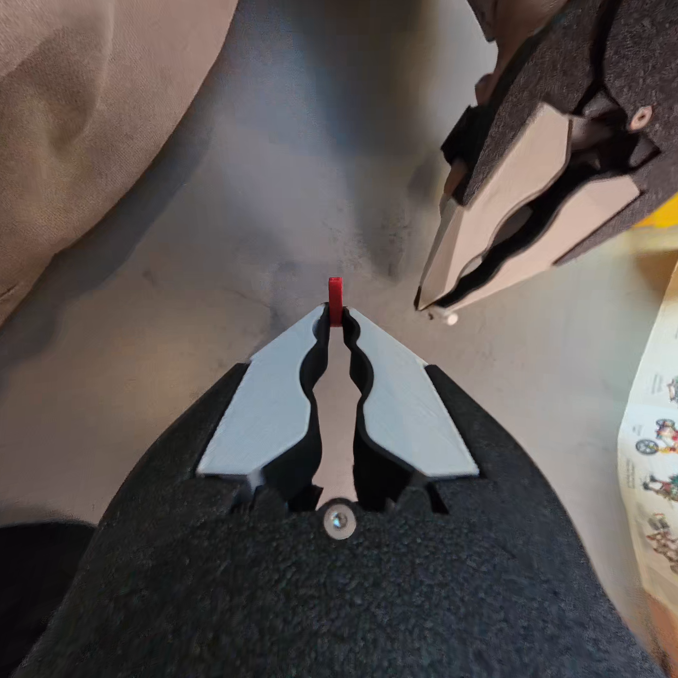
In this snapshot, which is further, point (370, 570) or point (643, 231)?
point (643, 231)

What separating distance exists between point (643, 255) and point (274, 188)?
35.7 cm

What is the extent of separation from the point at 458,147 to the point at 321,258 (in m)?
0.091

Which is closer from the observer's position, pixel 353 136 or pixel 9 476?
pixel 9 476

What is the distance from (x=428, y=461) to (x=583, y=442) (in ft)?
0.908

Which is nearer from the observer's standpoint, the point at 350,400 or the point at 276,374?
the point at 276,374

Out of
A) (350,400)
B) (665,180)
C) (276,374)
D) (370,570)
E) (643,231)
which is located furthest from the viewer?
(643,231)

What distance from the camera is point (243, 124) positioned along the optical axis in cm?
16.7

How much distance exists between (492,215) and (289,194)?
0.115 meters

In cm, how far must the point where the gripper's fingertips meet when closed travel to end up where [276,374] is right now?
6.9

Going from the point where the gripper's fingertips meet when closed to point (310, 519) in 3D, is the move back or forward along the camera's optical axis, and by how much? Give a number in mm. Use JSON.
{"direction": "back", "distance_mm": 101}

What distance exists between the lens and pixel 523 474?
0.209 feet

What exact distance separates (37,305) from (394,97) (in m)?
0.246

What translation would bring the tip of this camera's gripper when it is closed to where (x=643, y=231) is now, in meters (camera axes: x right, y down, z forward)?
(0.301, -0.092, 0.129)

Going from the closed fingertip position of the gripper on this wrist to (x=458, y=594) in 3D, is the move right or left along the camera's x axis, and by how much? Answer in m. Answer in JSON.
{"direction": "right", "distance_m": 0.018}

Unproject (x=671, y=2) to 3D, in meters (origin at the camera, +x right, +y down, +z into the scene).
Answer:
(0.096, -0.098, 0.082)

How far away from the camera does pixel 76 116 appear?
0.114 meters

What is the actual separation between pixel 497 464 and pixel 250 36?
249mm

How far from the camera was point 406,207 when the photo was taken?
20.0cm

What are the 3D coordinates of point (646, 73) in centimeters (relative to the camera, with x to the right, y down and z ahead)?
(10.0, -8.7, 9.3)

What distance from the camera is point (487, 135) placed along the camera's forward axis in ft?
0.354

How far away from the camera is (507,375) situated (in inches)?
8.94

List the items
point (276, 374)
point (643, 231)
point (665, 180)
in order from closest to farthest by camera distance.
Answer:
point (276, 374)
point (665, 180)
point (643, 231)

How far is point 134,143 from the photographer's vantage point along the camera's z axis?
137mm

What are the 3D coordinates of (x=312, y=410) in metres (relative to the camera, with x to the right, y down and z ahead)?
(-0.007, 0.020, 0.079)

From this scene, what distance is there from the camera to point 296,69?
0.581 feet

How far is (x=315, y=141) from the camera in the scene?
181 mm
